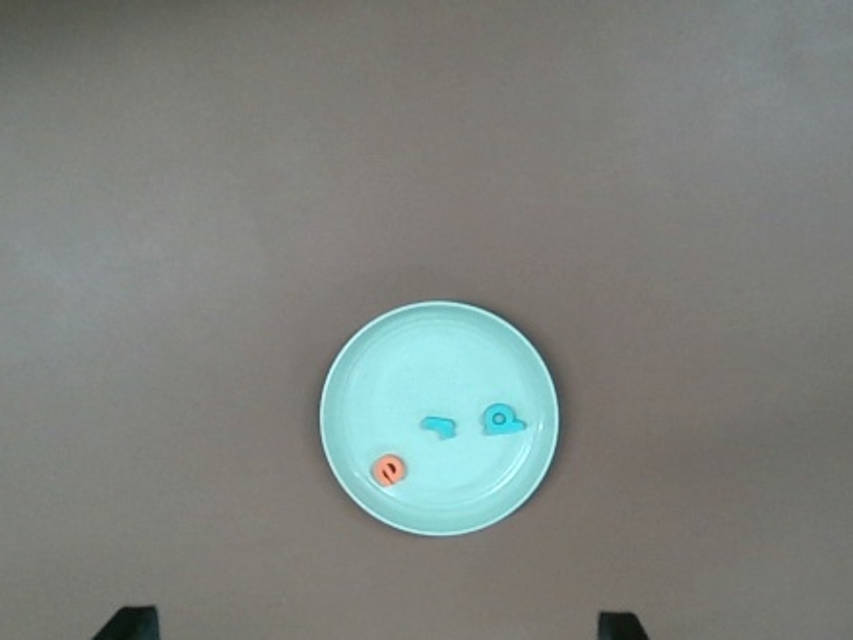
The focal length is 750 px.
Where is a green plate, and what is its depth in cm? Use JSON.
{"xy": [437, 386], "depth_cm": 64.3}
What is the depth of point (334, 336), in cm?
64.4
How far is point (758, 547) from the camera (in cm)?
65.2
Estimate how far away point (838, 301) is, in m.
0.624
